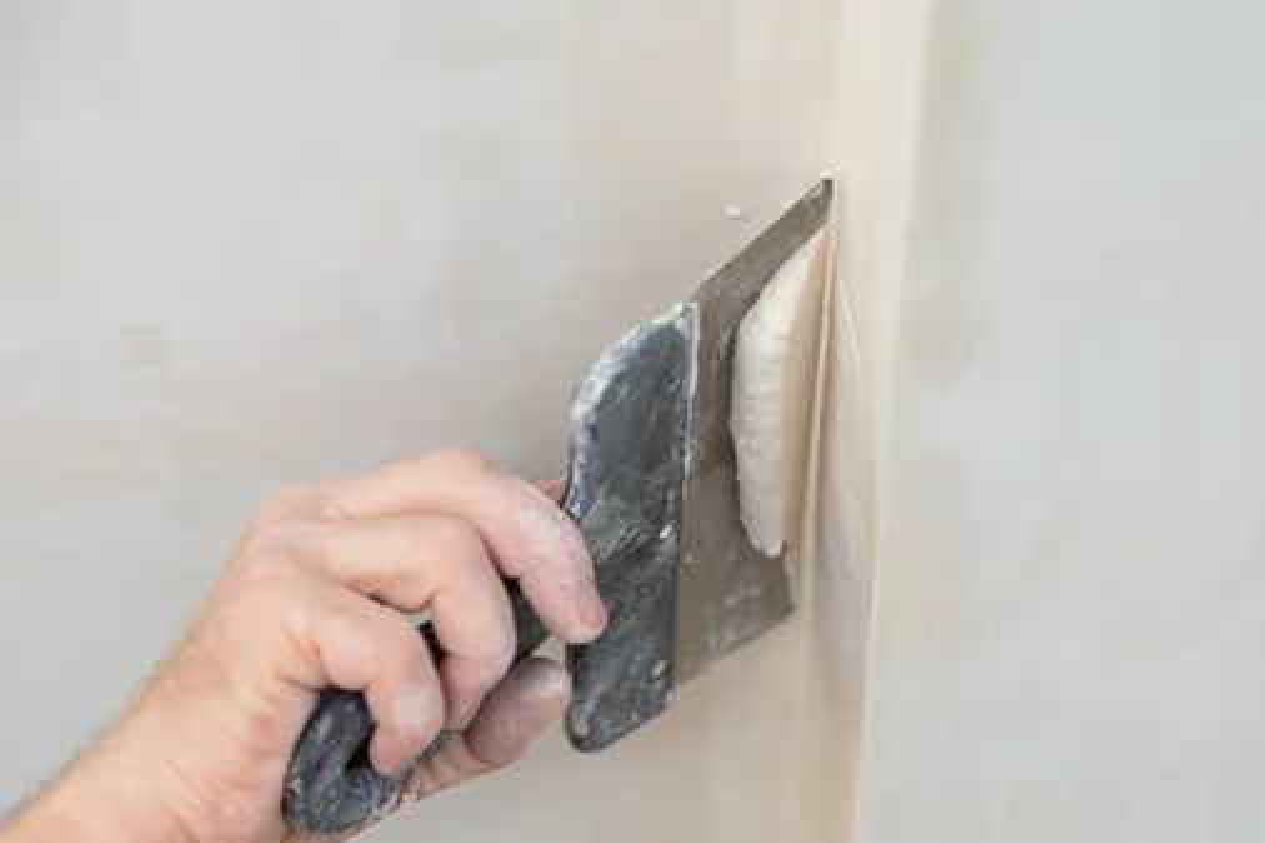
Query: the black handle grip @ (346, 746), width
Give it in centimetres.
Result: Maybe 3.7 centimetres.
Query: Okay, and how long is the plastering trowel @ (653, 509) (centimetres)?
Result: I'd put the plastering trowel @ (653, 509) at 26.5 centimetres.
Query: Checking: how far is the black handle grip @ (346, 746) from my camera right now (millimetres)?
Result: That's 659 millimetres.
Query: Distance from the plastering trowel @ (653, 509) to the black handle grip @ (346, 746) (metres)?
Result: Roughly 0.125 metres in a straight line.
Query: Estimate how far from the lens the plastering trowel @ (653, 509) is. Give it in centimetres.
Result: Its depth is about 70.4 centimetres.
